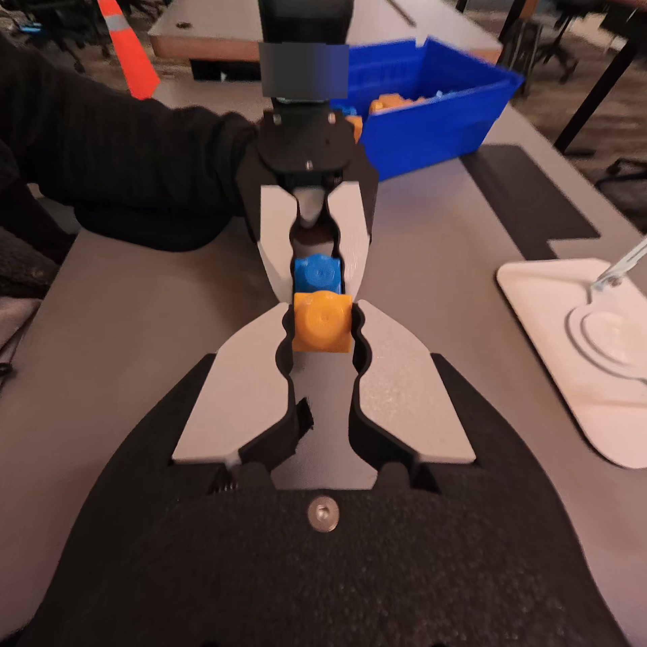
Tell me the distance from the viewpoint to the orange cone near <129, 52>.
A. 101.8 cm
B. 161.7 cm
B. 161.7 cm
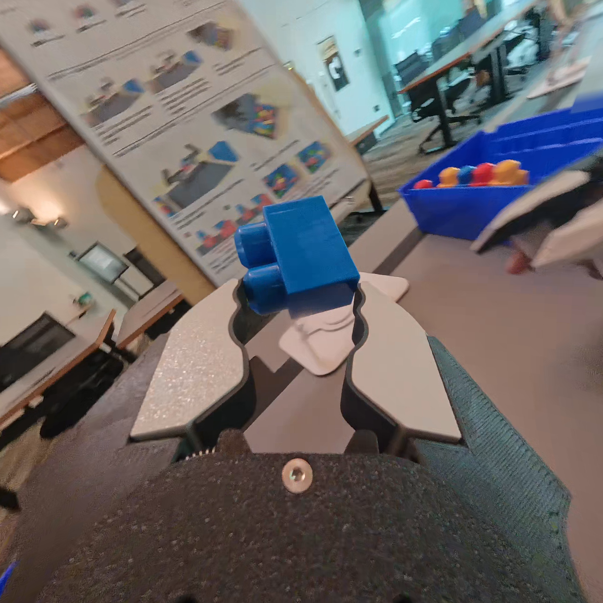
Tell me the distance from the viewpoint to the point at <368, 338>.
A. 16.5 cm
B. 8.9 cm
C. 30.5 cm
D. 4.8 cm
B. 8.9 cm
